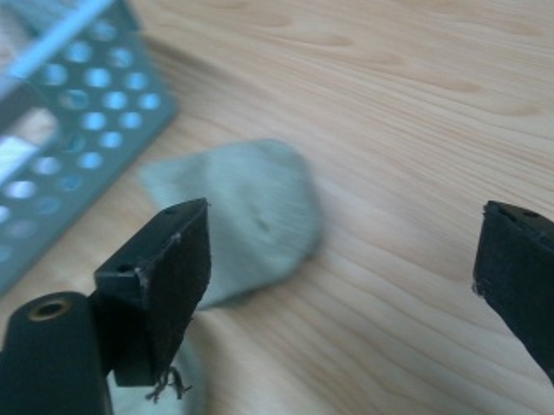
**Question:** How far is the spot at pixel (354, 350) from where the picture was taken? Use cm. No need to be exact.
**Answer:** Roughly 15 centimetres.

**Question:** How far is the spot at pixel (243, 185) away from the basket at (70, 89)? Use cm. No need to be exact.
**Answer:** Roughly 8 centimetres.

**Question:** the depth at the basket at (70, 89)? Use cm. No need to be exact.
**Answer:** Roughly 17 centimetres.

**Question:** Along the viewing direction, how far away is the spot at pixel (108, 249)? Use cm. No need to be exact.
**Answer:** Roughly 20 centimetres.

